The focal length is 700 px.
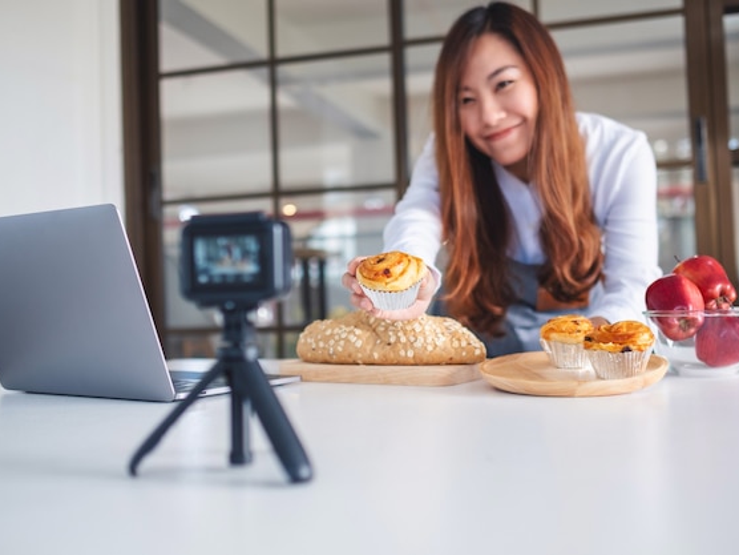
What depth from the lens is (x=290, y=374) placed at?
3.68 ft

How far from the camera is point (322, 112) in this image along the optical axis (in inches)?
127

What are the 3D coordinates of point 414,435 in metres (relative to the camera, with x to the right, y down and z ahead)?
(0.04, 0.15, 0.64)

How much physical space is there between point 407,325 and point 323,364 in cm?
16

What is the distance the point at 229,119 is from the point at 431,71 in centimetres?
96

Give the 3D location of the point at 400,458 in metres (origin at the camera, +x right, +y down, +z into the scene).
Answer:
(0.02, 0.14, 0.56)

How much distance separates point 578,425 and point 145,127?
120 inches

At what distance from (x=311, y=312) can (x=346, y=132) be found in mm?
832

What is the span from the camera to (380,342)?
1.12 meters

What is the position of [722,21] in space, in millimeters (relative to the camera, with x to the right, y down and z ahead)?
(1365, -987, 2666)

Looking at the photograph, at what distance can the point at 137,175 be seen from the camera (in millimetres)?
3197

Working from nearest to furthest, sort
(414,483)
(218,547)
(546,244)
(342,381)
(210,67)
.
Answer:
(218,547) → (414,483) → (342,381) → (546,244) → (210,67)

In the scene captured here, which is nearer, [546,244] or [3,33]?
[546,244]

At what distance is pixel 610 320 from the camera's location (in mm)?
1231

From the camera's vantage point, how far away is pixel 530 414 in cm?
74

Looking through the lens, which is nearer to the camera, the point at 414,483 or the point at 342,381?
the point at 414,483

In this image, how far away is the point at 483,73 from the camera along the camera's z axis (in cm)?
161

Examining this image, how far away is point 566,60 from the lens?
9.47 feet

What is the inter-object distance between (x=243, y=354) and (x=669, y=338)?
722 millimetres

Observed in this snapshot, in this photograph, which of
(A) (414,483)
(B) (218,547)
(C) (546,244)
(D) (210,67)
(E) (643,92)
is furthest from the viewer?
(D) (210,67)

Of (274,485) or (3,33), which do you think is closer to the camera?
(274,485)

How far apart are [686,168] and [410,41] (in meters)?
1.26

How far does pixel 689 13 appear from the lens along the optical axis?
2694 mm
